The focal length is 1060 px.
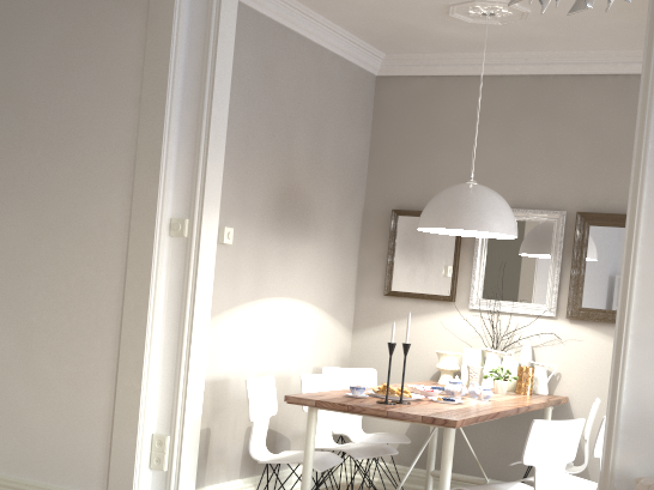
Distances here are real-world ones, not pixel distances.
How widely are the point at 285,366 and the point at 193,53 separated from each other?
1974 mm

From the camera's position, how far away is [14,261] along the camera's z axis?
5.35 m

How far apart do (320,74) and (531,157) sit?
1.38 m

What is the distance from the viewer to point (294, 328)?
20.5 feet

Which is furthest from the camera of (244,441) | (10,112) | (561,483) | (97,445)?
(244,441)

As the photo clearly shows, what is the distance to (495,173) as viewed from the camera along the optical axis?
21.7 feet

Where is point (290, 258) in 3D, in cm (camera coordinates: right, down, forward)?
(-21, 8, 615)

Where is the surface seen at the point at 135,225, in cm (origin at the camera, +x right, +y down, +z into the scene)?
(-90, -9, 502)

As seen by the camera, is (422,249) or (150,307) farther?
(422,249)

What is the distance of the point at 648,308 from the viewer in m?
4.08

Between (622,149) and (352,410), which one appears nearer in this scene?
(352,410)

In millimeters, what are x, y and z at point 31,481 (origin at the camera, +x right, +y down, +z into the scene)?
(-1472, 1174, 5205)

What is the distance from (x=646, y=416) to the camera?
13.3 ft

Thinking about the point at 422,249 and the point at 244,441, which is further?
the point at 422,249

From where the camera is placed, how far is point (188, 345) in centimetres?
501

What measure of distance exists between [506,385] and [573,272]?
818 mm

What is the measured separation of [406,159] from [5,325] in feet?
9.21

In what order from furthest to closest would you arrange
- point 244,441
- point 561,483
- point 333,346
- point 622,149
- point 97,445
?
point 333,346
point 622,149
point 244,441
point 97,445
point 561,483

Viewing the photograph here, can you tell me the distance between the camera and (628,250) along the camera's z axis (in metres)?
4.14

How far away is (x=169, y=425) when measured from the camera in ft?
16.5

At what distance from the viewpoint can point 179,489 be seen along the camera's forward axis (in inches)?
196

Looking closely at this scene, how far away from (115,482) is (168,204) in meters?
1.34

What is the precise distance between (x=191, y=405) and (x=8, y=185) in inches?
58.4
